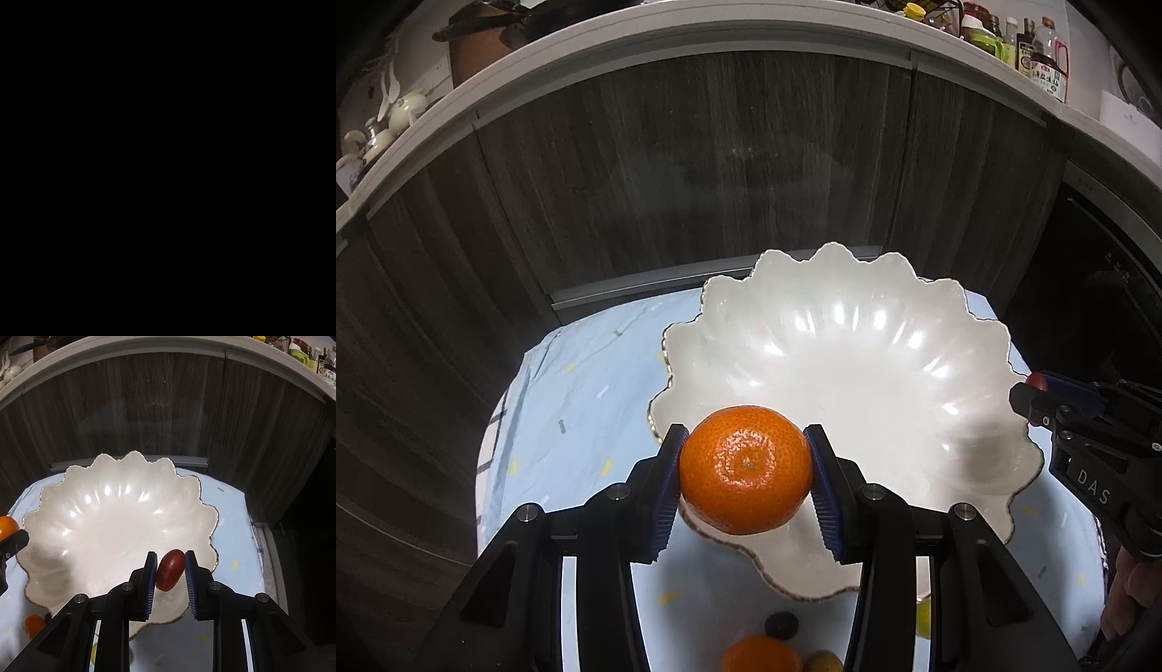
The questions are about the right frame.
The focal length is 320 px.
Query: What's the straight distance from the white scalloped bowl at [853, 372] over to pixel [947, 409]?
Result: Roughly 0.093m.
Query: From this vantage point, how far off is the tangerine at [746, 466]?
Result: Depth: 0.088m.
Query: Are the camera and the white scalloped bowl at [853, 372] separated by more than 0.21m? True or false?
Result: true
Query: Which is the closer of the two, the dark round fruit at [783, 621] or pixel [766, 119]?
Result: The dark round fruit at [783, 621] is nearer the lens.
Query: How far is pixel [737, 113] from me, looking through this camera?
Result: Pixel [737, 113] sits about 0.306m away.
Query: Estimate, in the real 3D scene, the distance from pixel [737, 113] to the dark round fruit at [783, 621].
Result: That's roughly 0.484m.
